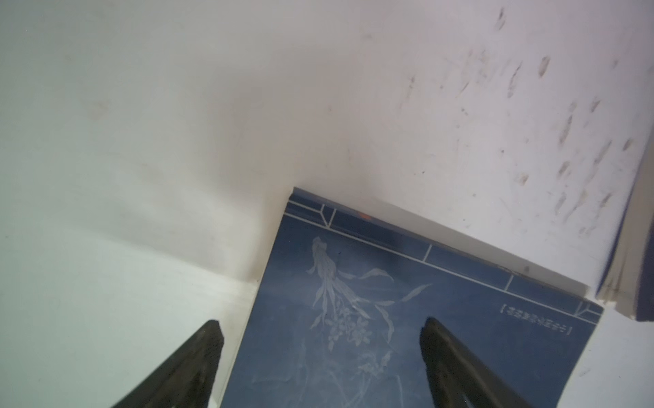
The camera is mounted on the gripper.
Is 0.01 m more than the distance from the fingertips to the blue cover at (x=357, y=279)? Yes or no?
no

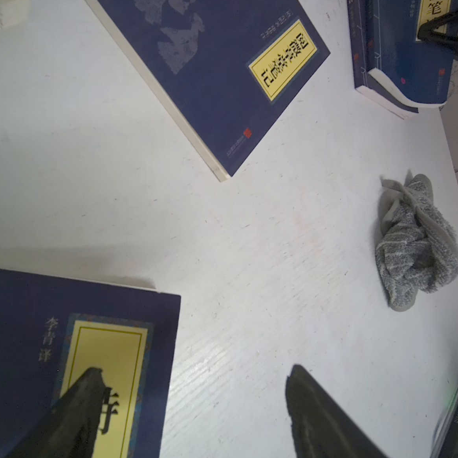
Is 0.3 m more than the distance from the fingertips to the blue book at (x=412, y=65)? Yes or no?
no

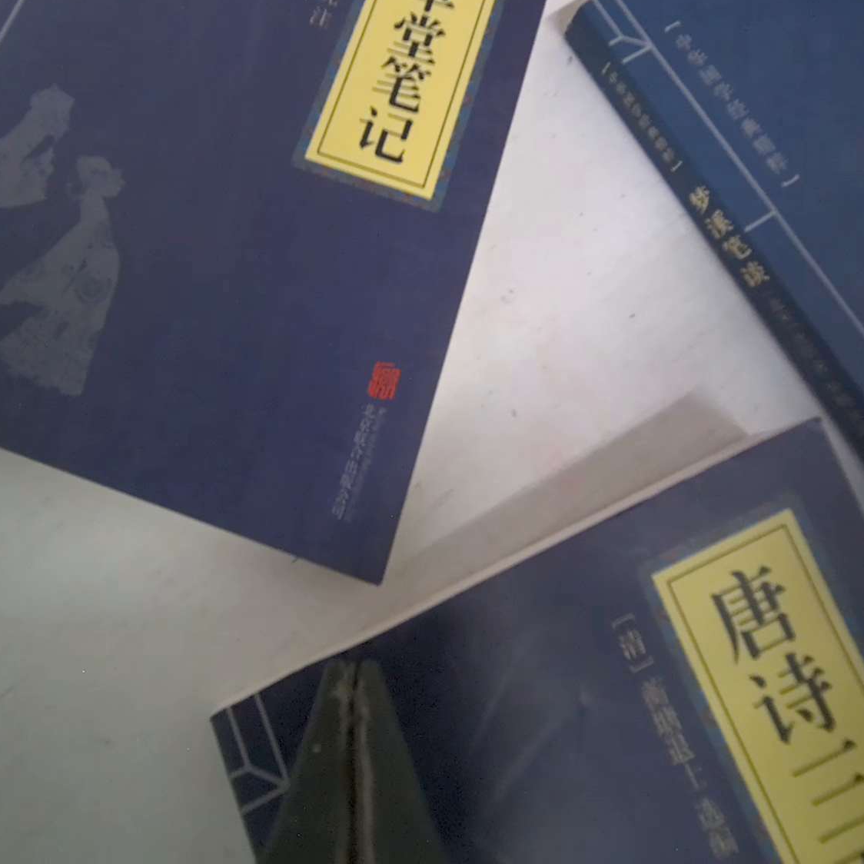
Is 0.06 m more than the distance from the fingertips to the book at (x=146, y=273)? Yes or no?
no

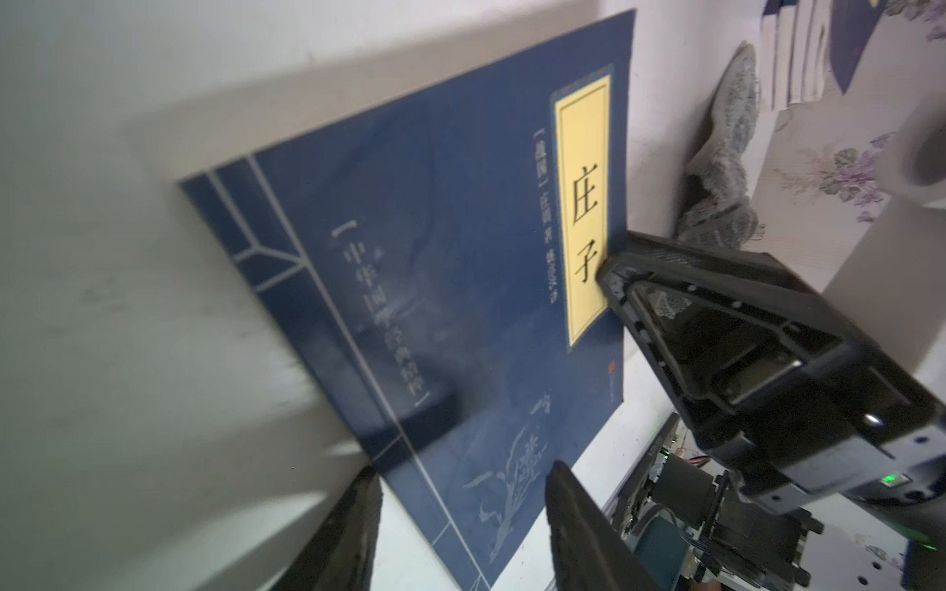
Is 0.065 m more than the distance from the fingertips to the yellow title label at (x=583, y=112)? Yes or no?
no

